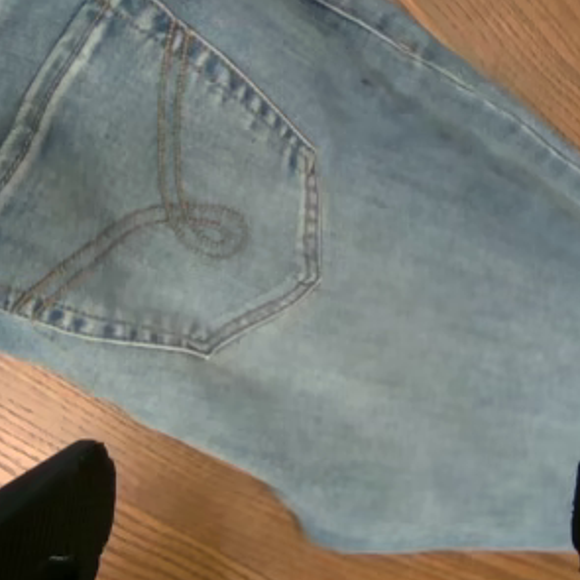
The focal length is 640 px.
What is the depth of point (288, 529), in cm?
35.7
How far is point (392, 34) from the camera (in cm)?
31.0
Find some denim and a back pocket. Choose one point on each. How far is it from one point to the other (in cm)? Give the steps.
Denim: pixel (99, 136), depth ≈ 28.0 cm
Back pocket: pixel (134, 236), depth ≈ 29.5 cm
Offset in the image plane ≈ 4.5 cm
Depth offset = 29.5 − 28.0 = 1.5 cm
Total distance = √(offset in the image plane² + depth offset²) = √(4.5² + 1.5²) = 4.7 cm
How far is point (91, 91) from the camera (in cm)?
27.5
